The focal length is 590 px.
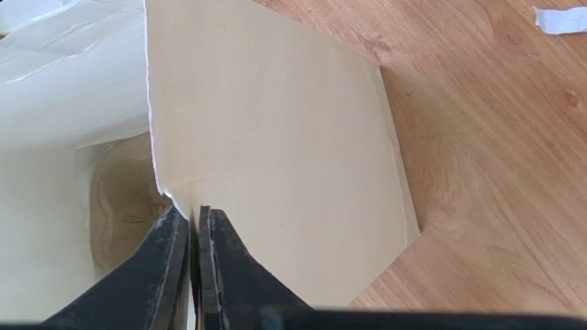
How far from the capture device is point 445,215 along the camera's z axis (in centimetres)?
37.9

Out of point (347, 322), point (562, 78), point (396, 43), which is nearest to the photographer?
point (347, 322)

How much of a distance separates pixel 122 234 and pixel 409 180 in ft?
0.68

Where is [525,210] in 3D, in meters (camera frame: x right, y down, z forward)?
(0.131, 0.026, 0.365)

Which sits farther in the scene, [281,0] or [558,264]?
[281,0]

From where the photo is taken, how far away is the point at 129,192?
16.49 inches

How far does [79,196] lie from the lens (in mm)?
407

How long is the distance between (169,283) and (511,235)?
31.1 cm

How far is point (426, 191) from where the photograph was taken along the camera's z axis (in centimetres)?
38.1

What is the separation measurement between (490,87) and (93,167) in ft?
0.89

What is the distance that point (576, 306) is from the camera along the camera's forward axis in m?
0.36

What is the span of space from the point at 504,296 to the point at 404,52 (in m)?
0.16

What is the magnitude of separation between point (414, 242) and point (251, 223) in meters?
0.23

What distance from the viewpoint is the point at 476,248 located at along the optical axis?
0.38 meters

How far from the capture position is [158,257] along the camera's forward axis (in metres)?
0.10

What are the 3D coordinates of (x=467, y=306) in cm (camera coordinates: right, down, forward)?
(10.3, 8.6, 37.9)

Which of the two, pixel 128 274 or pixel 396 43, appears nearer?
pixel 128 274

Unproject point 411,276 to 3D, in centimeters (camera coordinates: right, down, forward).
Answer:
(7.2, 7.0, 38.8)

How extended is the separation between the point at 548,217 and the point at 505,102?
6.9cm

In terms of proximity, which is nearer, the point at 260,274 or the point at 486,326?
the point at 486,326

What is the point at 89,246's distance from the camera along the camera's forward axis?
41.6 cm

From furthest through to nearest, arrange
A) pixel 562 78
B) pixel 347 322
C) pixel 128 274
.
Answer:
pixel 562 78 > pixel 128 274 > pixel 347 322

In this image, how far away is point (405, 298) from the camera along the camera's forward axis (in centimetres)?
39.1
